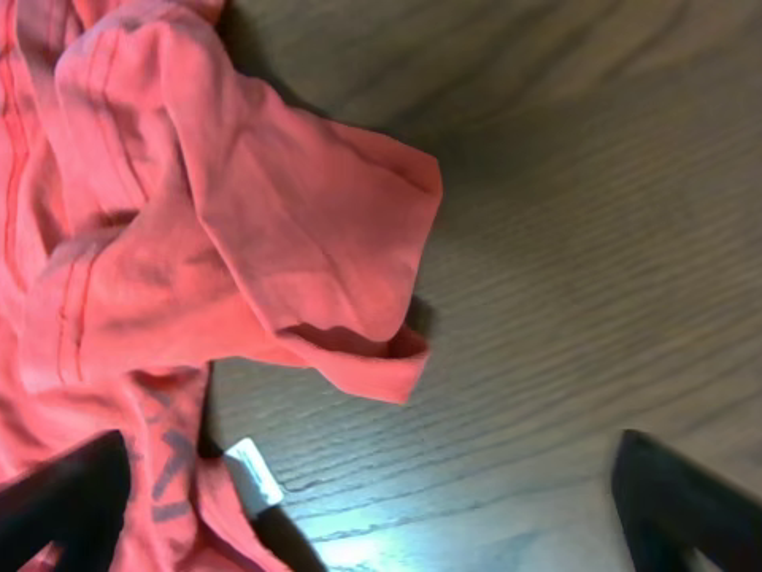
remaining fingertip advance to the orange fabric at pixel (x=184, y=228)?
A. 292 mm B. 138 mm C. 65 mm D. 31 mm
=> B
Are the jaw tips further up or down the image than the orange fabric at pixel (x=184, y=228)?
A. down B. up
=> A
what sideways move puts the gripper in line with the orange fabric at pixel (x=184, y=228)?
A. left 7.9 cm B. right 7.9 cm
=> A
